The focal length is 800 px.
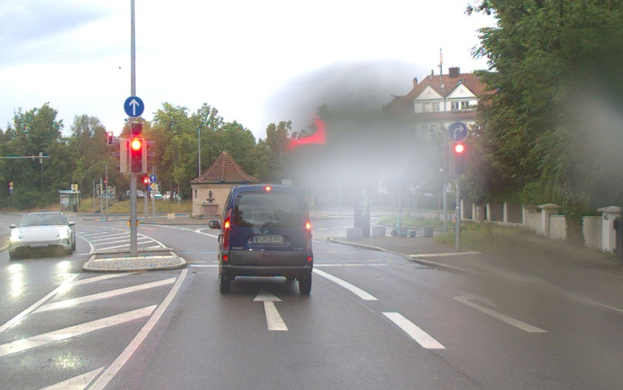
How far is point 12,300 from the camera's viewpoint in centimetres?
1322

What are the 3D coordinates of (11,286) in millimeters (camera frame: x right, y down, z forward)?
(-6020, 1758, 15742)

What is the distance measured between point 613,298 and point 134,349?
8008 millimetres

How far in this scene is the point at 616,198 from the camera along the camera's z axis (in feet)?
61.9

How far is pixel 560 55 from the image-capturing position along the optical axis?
58.9ft

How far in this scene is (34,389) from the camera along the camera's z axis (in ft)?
21.6

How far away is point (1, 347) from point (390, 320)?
503cm

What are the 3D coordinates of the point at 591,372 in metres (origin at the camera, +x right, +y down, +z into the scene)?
(2.65, 1.60, 7.63)

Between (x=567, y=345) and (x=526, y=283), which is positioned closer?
(x=567, y=345)

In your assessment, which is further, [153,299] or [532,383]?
[153,299]

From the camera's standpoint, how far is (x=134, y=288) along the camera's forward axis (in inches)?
578

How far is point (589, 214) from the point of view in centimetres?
2016

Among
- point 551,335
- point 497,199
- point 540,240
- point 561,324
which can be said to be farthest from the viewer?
point 497,199

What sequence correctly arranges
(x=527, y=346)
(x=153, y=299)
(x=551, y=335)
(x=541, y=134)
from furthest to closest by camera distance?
(x=541, y=134)
(x=153, y=299)
(x=551, y=335)
(x=527, y=346)

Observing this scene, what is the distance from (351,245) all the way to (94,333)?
20973 millimetres

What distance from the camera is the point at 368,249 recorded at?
27.0m

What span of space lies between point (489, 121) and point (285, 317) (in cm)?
1620

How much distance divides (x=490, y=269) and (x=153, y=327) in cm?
1027

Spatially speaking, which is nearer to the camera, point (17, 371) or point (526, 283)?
point (17, 371)

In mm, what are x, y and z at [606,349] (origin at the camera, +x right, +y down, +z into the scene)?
(3246, 1620, 8869)

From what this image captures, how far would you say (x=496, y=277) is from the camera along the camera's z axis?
16.8 meters

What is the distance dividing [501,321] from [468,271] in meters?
7.50

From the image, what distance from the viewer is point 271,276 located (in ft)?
45.5
